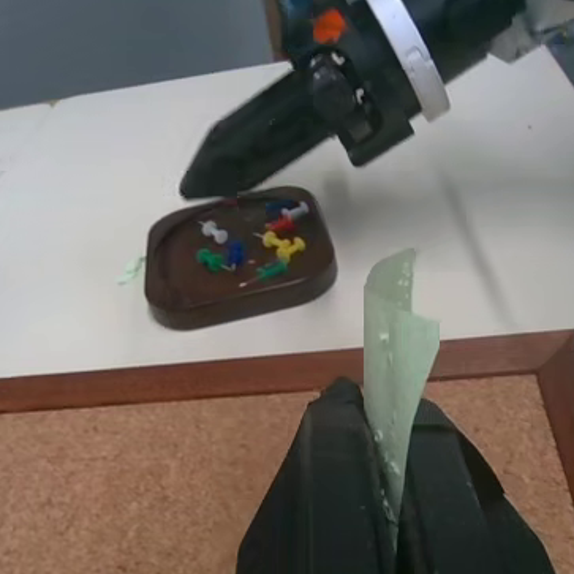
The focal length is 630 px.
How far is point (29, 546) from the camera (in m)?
0.191
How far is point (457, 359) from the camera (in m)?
0.220
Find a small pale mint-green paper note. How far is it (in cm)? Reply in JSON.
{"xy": [402, 339], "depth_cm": 9.0}
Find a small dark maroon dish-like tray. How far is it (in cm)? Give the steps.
Position in the image: (188, 296)
Opposite edges: (144, 278), (330, 237)
Apparent span = √((330 - 144)² + (278 - 237)²) = 190 px
Actual span ≈ 9.1 cm
Depth = focal length × actual span / apparent span = 630 × 9.1 / 190 = 30.2 cm
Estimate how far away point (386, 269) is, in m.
0.112
